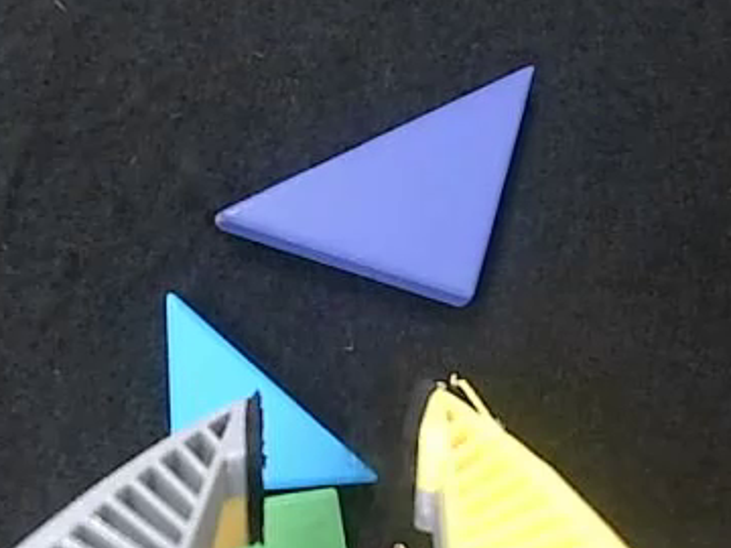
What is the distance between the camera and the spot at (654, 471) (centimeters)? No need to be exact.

17 centimeters.

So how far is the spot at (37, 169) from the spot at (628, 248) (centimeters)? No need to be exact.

11 centimeters.

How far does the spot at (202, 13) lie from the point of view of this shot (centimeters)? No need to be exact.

18 centimeters.

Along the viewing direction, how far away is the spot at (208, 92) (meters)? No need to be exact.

0.17 meters.

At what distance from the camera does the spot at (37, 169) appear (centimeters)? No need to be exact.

17 centimeters.

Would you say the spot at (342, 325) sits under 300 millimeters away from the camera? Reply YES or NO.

YES.

